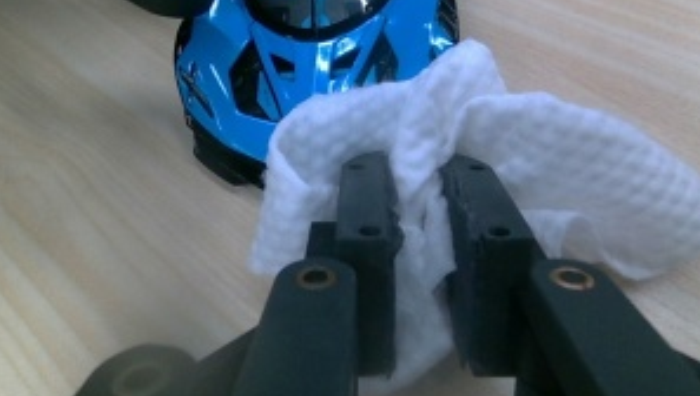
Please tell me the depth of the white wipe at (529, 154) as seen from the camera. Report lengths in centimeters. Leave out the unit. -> 8.7
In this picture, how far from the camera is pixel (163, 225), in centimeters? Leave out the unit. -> 12.8
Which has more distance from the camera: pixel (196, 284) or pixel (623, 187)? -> pixel (196, 284)
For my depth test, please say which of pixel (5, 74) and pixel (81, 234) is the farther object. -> pixel (5, 74)
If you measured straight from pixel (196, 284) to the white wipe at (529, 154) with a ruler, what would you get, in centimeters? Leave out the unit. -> 7.9
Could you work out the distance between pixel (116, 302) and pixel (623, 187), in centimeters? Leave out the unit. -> 11.0
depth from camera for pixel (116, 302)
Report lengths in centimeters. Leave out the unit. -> 12.1
